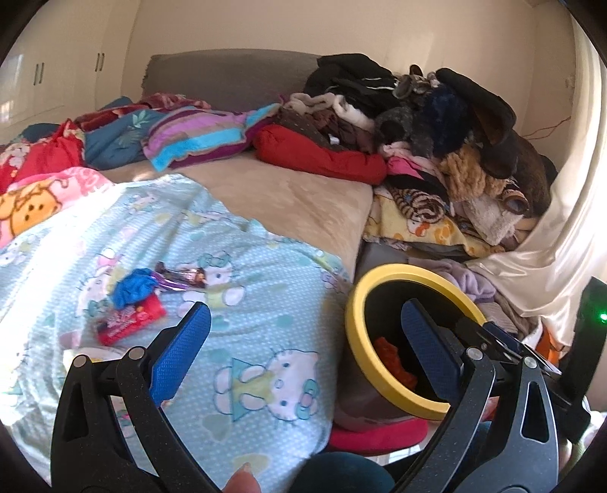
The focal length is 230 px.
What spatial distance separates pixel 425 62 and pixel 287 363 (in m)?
1.850

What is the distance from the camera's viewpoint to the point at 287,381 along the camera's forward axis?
213 mm

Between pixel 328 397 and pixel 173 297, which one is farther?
pixel 173 297

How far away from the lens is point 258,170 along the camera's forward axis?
733 mm

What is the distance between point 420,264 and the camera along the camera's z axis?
79.3cm

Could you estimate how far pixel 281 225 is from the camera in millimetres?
472

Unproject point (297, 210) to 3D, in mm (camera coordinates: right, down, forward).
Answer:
(-12, -74, 547)

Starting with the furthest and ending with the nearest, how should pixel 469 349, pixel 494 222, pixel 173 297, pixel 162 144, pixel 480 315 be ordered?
pixel 494 222, pixel 162 144, pixel 480 315, pixel 173 297, pixel 469 349

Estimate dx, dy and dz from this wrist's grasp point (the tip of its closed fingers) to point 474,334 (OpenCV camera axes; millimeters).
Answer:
(140, 41, 11)

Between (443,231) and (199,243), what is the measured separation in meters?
0.853

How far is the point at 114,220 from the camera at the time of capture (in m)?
0.337

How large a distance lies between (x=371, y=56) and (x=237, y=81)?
948 millimetres

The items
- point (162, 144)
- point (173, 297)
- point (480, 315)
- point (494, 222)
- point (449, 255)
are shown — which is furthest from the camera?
point (449, 255)

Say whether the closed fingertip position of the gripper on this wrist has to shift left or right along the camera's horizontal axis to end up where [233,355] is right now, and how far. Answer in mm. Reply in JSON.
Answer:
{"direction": "left", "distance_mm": 74}

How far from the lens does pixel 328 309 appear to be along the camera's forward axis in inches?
12.58

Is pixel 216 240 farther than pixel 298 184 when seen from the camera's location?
No

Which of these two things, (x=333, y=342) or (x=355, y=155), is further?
(x=355, y=155)

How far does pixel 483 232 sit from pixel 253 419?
929 mm

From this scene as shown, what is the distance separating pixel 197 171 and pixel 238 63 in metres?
1.211

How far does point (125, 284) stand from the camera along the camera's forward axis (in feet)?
0.649

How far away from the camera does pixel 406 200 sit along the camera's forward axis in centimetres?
81.3

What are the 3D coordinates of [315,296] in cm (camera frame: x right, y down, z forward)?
(1.8, 7.8, 32.5)

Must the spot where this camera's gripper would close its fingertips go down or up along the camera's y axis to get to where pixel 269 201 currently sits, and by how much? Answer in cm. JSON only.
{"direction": "up", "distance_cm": 13.1}

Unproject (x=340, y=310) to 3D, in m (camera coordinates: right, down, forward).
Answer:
(0.056, 0.102, 0.332)

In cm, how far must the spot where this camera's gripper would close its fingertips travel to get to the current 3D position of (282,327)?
15.8

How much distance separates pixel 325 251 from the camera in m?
0.441

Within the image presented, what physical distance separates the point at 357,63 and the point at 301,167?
2.195ft
